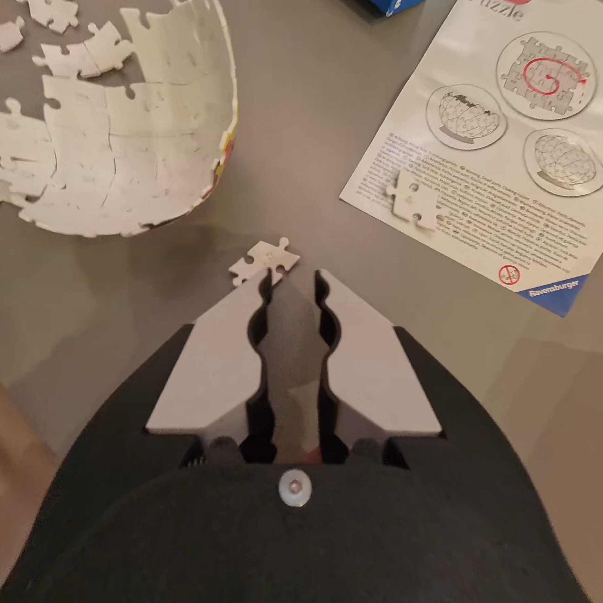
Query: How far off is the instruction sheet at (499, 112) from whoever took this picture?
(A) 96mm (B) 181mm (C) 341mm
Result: (B)
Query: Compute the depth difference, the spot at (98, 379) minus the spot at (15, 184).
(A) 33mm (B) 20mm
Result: (A)
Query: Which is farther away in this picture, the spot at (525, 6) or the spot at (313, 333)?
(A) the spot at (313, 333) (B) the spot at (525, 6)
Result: (B)
